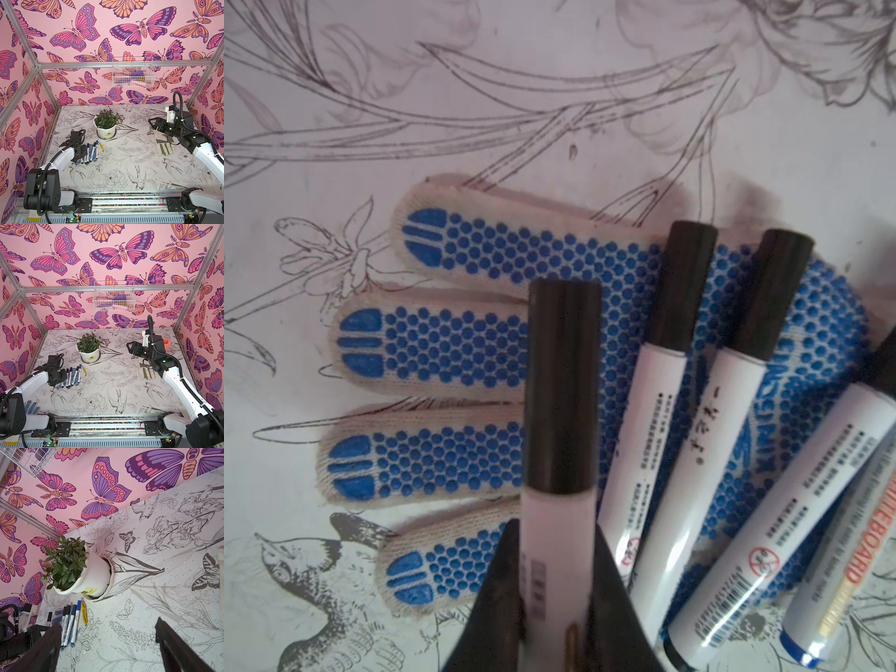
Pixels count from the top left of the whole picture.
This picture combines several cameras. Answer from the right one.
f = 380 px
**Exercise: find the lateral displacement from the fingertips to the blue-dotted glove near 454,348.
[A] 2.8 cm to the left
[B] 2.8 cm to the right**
A

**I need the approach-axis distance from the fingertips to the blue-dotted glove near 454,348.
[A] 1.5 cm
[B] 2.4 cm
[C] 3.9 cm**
C

